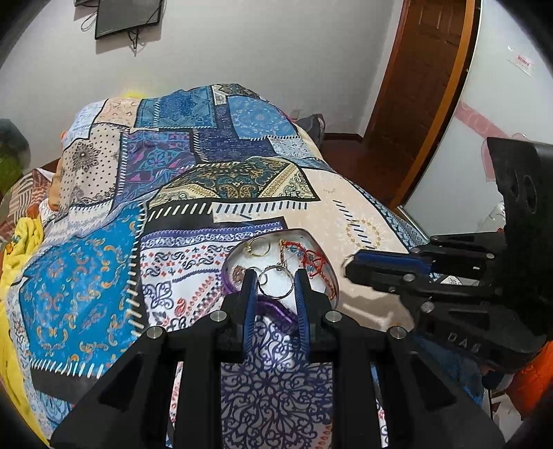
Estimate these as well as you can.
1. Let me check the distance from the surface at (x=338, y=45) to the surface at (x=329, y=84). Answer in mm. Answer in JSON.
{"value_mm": 376}
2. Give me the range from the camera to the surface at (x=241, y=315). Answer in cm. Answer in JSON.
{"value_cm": 8.0}
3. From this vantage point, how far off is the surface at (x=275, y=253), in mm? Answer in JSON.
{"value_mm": 200}
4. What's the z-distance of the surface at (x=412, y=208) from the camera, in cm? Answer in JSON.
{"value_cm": 109.9}
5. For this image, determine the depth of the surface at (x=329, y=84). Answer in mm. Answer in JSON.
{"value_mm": 1485}
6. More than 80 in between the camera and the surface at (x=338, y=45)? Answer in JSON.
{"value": false}
